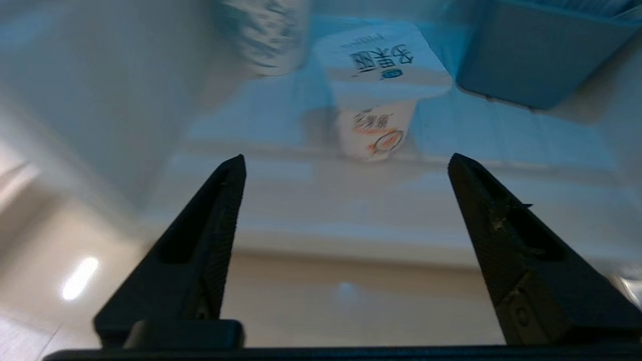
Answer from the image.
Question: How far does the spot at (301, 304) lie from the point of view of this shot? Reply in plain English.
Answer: Its depth is about 22.5 cm.

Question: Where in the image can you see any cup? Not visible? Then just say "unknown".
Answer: (376, 128)

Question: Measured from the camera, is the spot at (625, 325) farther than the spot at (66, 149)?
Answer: nope

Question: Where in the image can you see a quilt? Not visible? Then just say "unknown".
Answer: unknown

